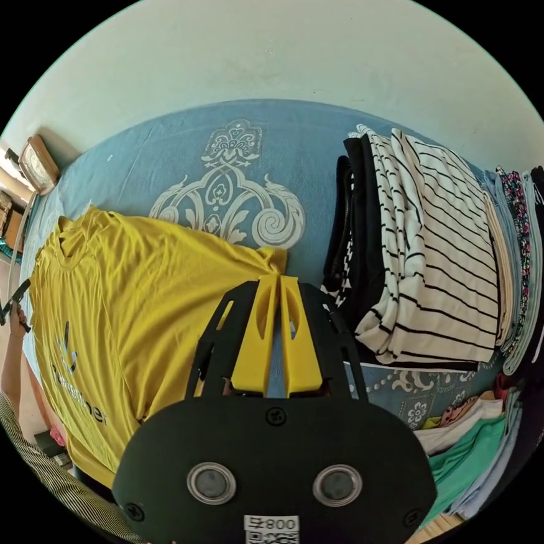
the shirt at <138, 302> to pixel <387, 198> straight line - 40.4 cm
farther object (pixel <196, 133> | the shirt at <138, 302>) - Pixel <196, 133>
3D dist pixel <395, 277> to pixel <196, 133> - 49.3 cm
